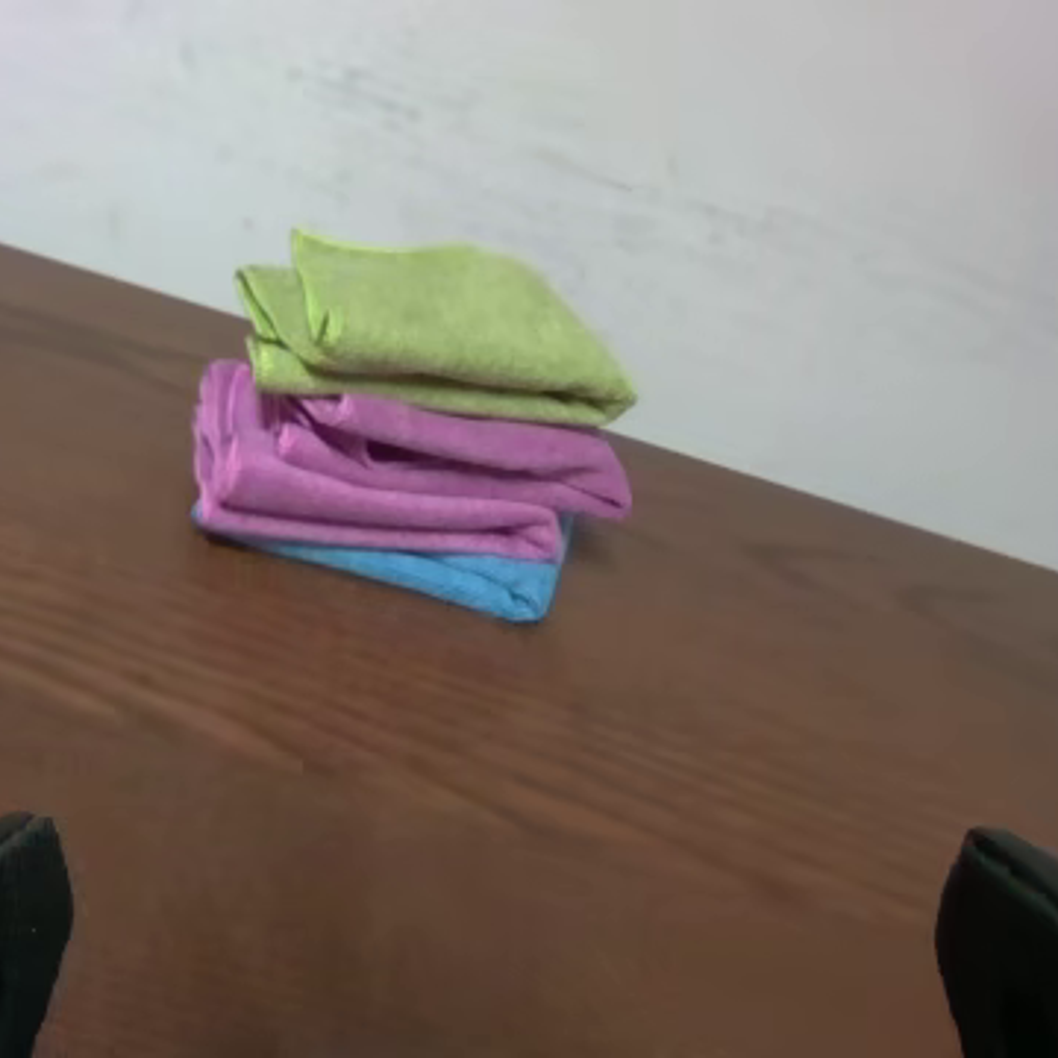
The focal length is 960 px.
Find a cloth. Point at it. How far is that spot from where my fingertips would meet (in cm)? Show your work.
Where the fingertips would meet: pixel (490, 868), depth: about 9.5 cm
Cloth: pixel (436, 327), depth: about 38.7 cm
Forward = object depth - fingertip depth = 38.7 - 9.5 = 29.2 cm
Right of the fingertips: about -2.5 cm
Down from the fingertips: about -11.6 cm
Straight-line distance = sqrt(forward^2 + right^2 + down^2) = sqrt(29.2^2 + (-2.5)^2 + (-11.6)^2) = 31.5 cm
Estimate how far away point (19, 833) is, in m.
0.087
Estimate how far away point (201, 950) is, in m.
0.250
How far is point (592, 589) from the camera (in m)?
0.456
